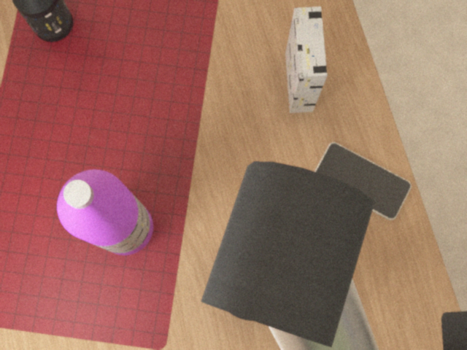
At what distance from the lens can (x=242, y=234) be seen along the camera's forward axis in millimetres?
412

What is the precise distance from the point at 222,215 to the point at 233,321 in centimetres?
16.7

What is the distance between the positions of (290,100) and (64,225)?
436mm

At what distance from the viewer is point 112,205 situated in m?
0.742

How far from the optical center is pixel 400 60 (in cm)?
179.1

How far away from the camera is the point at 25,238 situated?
3.259 ft

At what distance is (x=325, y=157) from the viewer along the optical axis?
101.0 centimetres

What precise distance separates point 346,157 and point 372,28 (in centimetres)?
92.1

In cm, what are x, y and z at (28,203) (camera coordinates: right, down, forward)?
(-33.0, 4.6, 100.4)

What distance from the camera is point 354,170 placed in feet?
3.299

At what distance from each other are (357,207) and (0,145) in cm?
77.1

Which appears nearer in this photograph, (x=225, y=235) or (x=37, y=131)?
(x=225, y=235)

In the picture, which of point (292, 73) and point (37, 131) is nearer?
point (292, 73)

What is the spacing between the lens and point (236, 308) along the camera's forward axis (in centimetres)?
39.3

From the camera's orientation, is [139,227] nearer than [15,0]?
Yes

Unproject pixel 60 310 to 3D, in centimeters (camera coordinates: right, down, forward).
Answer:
(-26.9, 21.1, 97.0)

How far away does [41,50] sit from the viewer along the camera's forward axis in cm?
105.8
